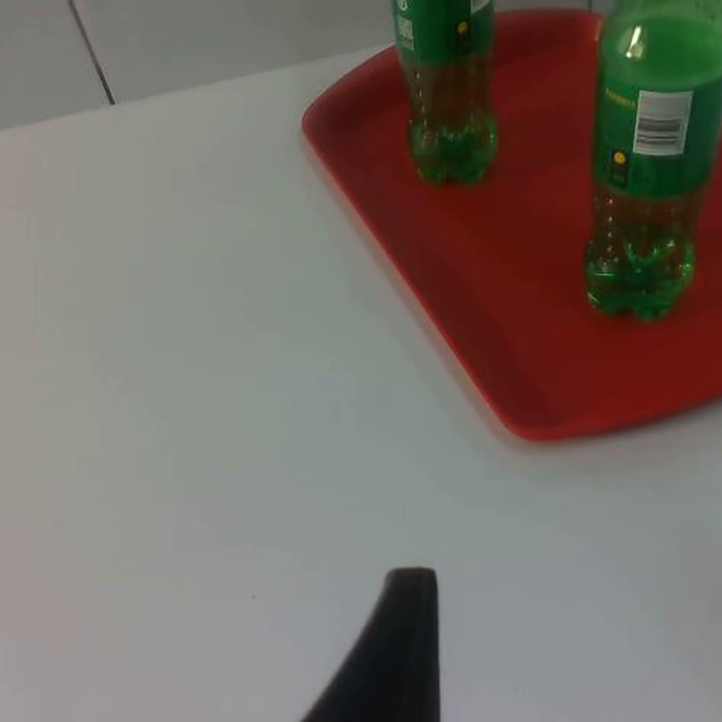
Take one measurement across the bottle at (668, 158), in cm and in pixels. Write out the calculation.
Physical size ≈ 5.7 cm
Edge pixels: (595, 154), (713, 161)
Apparent size = √((713 − 595)² + (161 − 154)²) = 118 px
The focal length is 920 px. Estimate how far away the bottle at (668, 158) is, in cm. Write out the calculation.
Depth = focal length × physical size ÷ apparent size = 920 × 5.7 ÷ 118 = 44.4 cm
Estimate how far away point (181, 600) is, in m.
0.447
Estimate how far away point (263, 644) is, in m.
0.429
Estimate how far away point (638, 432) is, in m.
0.487
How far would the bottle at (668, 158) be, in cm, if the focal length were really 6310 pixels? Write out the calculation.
Depth = focal length × physical size ÷ apparent size = 6310 × 5.7 ÷ 118 = 304.8 cm
